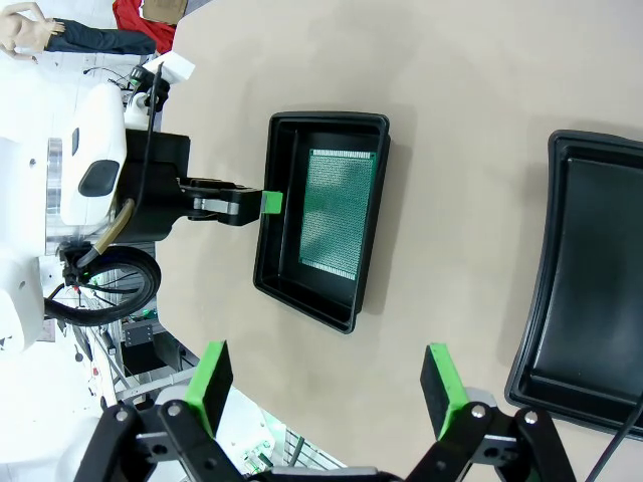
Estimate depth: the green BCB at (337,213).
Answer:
about 344 millimetres
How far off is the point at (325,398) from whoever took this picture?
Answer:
about 382 millimetres
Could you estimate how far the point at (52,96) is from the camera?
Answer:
about 2125 millimetres
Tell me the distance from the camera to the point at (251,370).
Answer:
about 468 millimetres
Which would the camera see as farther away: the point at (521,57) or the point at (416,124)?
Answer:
the point at (416,124)
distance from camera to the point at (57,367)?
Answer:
about 2460 millimetres
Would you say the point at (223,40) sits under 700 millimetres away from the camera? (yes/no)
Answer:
yes
